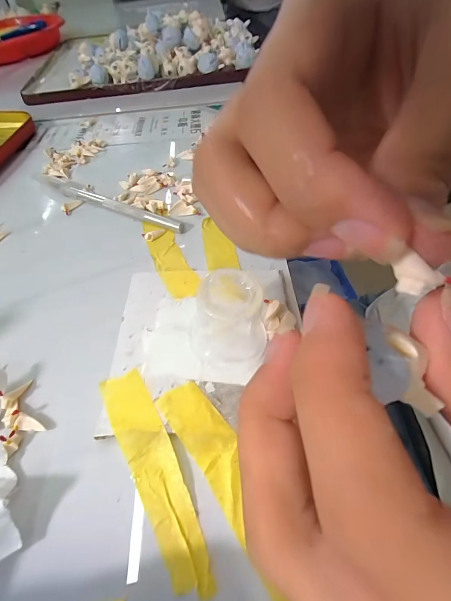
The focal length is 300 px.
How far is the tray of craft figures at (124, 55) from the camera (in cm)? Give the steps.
Edges: (28, 80), (256, 54)
Real size ~ 30.8 cm
Size in pixels = sqrt((256 - 28)**2 + (80 - 54)**2) = 229 px
Distance = focal length * real size / size in pixels = 300 * 30.8 / 229 = 40.3 cm
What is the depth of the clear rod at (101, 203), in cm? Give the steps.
Edges: (35, 178), (185, 228)
Real size ~ 12.4 cm
Size in pixels = sqrt((185 - 35)**2 + (228 - 178)**2) = 158 px
Distance = focal length * real size / size in pixels = 300 * 12.4 / 158 = 23.5 cm
